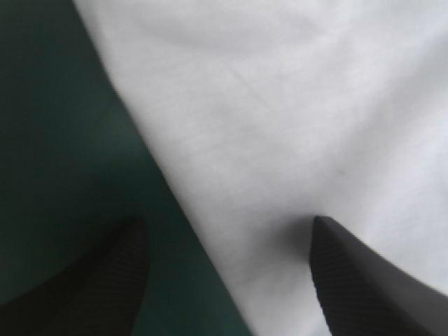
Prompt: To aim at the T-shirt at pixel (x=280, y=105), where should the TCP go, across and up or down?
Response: right: 1.8 centimetres / up: 4.7 centimetres

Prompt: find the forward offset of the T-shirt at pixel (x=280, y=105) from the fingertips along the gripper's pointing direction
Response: 1.2 centimetres

